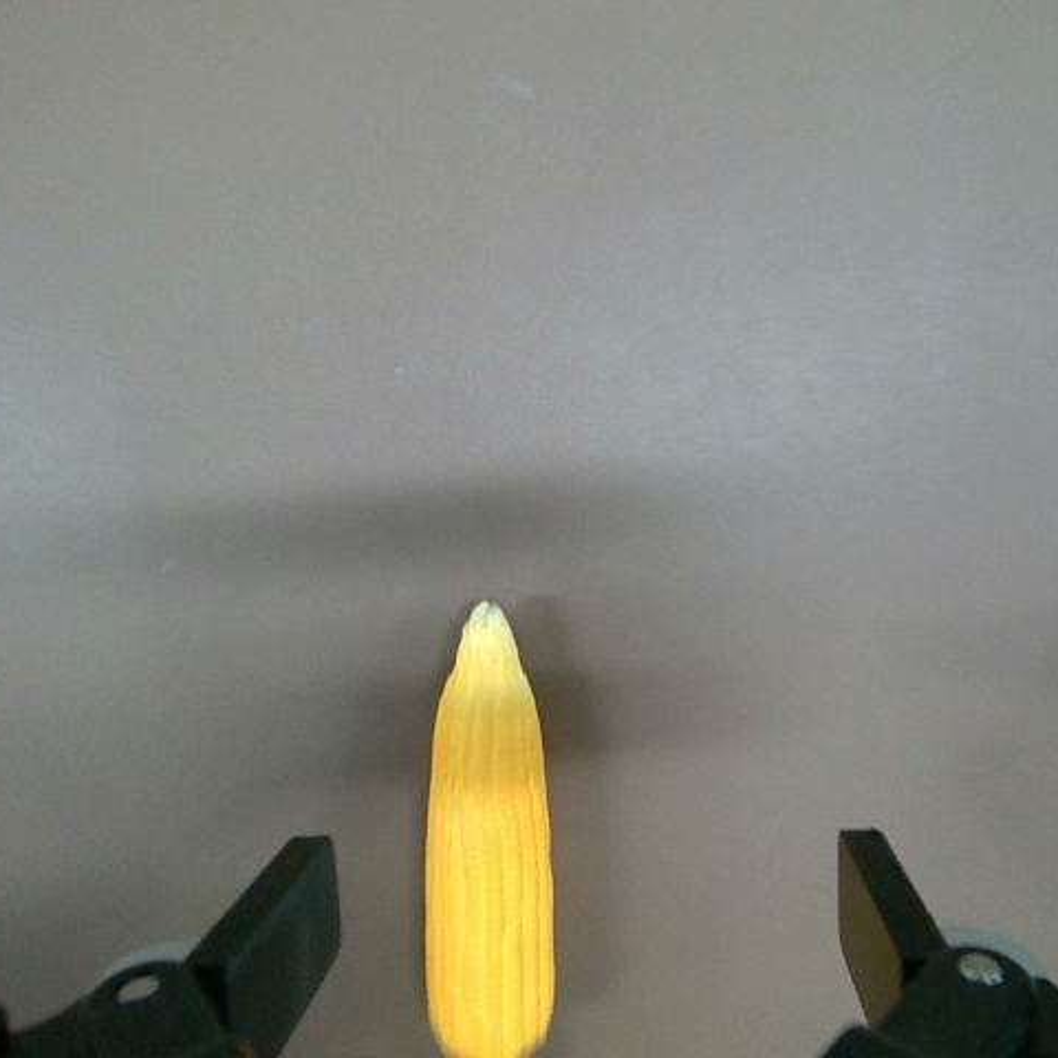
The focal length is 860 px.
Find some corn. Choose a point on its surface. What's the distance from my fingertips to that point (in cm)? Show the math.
Where the fingertips would meet: pixel (590, 843), depth ≈ 16.4 cm
Corn: pixel (488, 821), depth ≈ 32.6 cm
Forward = object depth - fingertip depth = 32.6 - 16.4 = 16.2 cm
Right of the fingertips ≈ -5.0 cm
Down from the fingertips ≈ 5.1 cm
Straight-line distance = √(forward² + right² + down²) = √(16.2² + (-5.0)² + 5.1²) = 17.7 cm
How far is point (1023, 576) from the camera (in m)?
0.360
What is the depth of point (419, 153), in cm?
33.0
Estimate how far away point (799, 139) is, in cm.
33.6
